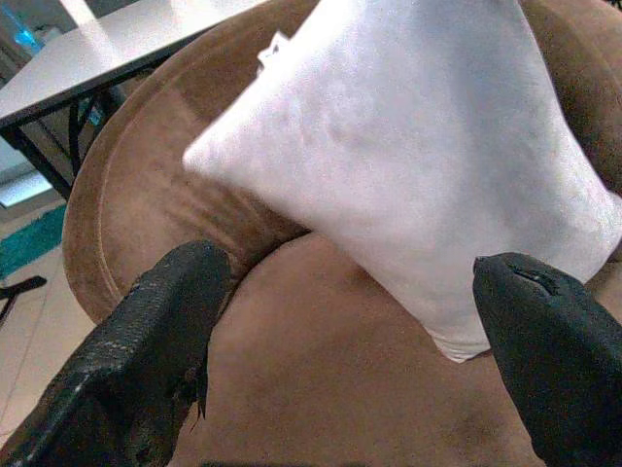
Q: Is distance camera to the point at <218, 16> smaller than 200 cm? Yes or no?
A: Yes
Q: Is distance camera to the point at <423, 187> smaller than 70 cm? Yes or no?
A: Yes
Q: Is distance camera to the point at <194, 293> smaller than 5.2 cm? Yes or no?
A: No
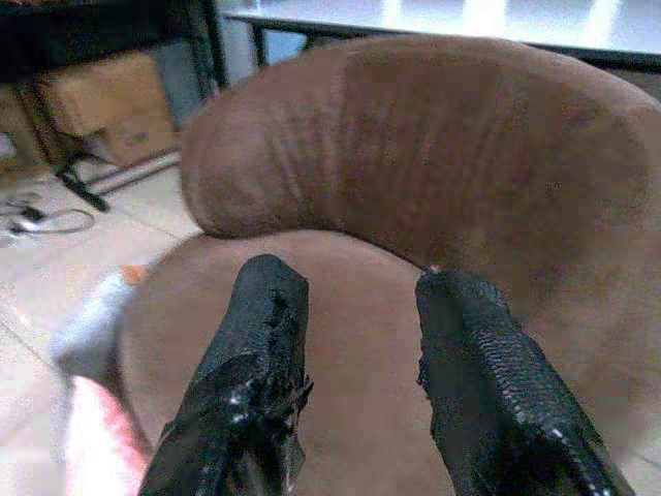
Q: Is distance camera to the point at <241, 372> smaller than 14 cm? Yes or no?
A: Yes
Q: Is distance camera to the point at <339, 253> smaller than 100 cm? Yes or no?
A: Yes
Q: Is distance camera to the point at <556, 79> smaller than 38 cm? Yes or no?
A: No
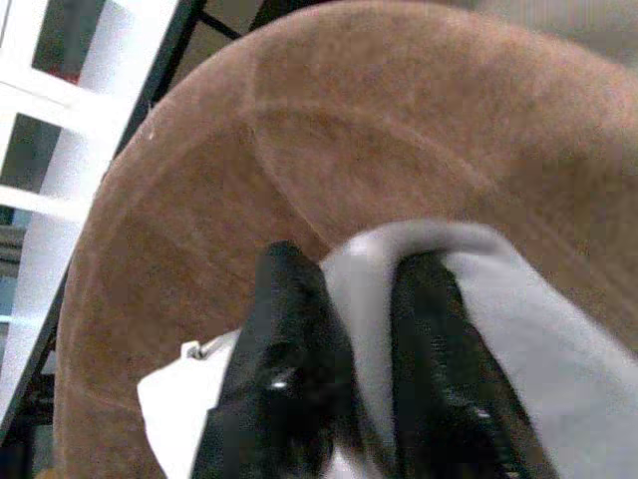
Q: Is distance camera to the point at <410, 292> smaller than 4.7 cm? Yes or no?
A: No
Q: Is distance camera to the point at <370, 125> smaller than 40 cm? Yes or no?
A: Yes
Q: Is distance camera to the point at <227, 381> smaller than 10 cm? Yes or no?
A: Yes
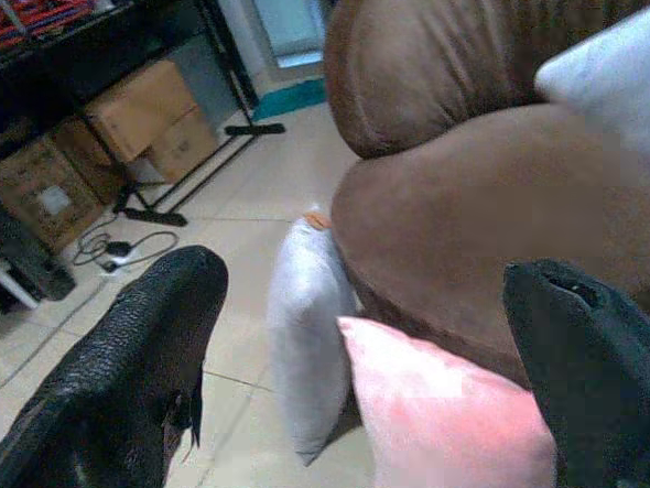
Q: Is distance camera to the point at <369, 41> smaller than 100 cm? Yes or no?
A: Yes
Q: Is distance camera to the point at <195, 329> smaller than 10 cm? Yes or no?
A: Yes
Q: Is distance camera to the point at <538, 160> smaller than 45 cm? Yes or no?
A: No
